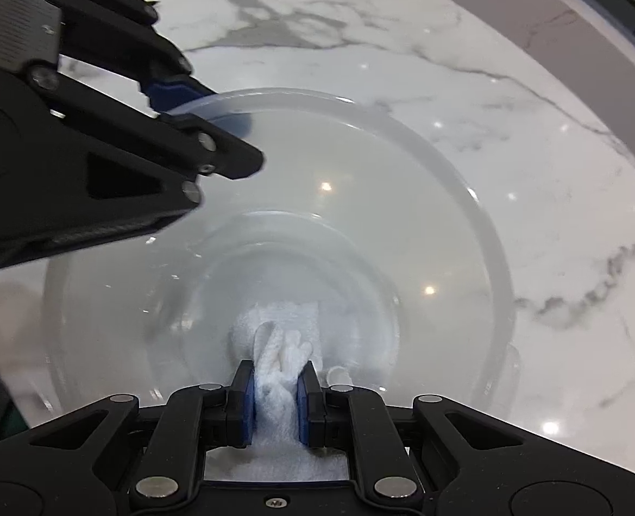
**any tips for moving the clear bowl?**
Grip it gently by the rim and keep it level so it doesn't slip or tip.

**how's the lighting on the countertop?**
bright, with small glare spots

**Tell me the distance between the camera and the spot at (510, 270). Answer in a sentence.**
From the lens, the spot at (510, 270) is about 24 cm away.

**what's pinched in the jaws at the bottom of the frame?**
a bunched white cloth

